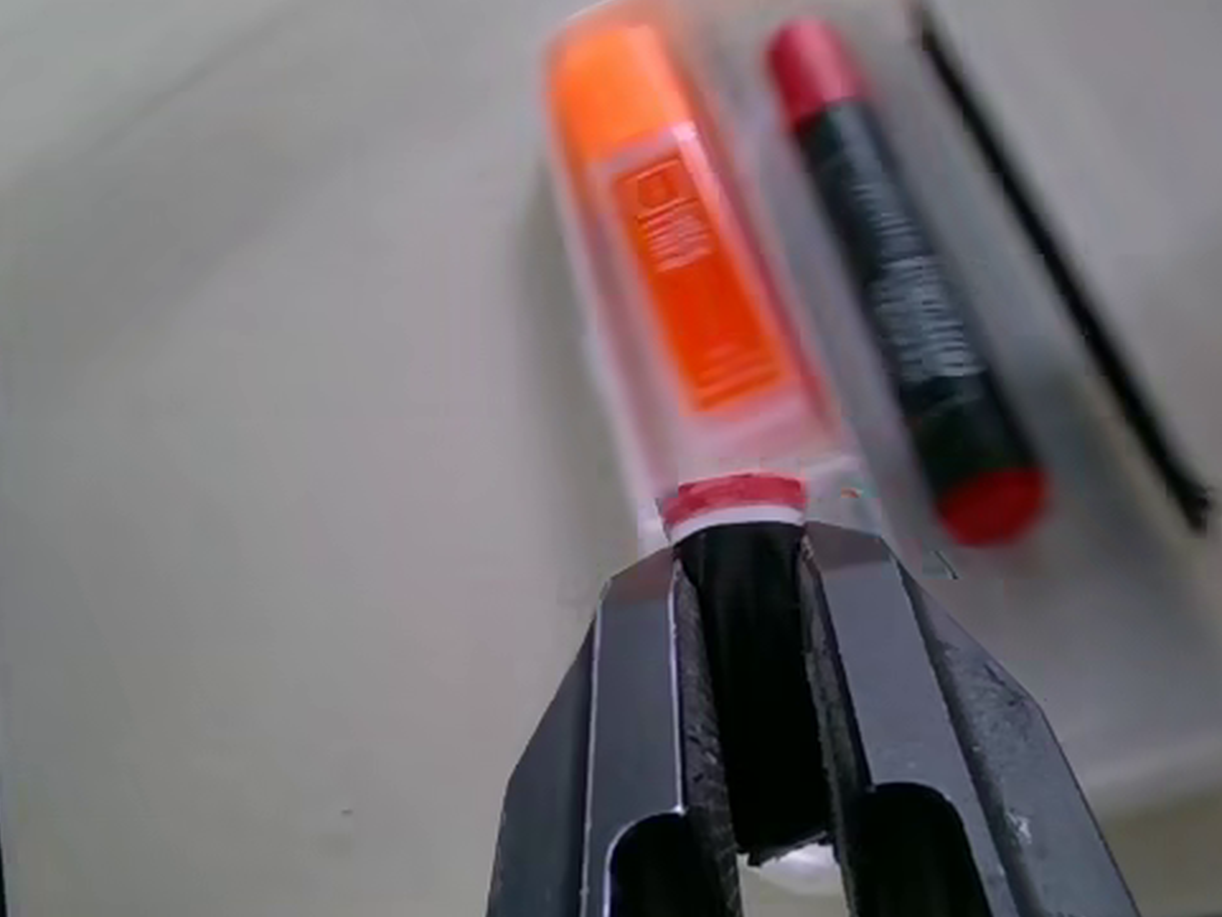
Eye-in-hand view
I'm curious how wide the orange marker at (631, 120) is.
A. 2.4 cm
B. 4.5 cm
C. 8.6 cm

A. 2.4 cm

